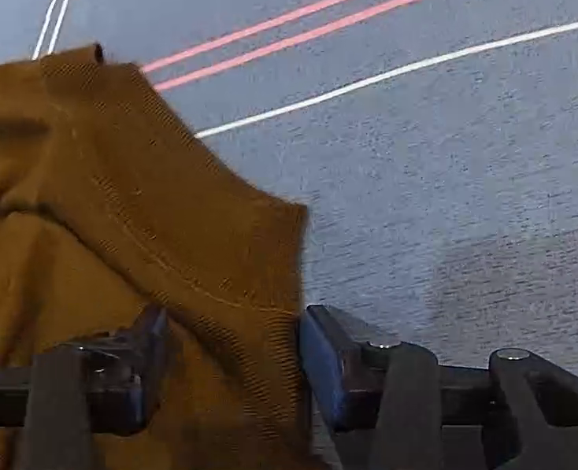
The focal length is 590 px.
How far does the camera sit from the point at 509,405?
3.02 inches

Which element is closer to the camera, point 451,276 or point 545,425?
point 545,425

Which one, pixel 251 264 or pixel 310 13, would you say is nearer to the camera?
pixel 251 264

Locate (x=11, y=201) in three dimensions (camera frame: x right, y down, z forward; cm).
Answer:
(-10.8, -1.2, 21.1)

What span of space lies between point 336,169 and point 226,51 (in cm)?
7.4

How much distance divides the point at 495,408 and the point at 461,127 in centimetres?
8.8

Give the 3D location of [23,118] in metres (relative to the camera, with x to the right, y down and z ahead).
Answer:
(-0.110, -0.047, 0.222)

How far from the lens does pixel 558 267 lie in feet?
0.413

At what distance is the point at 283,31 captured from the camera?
197mm

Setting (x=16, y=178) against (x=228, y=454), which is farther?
(x=16, y=178)

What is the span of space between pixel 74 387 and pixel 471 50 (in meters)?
0.139

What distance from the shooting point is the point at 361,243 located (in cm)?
15.1

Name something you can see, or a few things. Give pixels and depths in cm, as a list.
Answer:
- blue striped bed [548, 70]: 14.6 cm

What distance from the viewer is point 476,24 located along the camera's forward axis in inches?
6.40

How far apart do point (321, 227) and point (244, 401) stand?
5.1 centimetres

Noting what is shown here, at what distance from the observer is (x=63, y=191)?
0.195 meters

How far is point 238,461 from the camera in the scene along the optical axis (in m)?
0.126

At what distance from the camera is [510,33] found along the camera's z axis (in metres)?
0.156
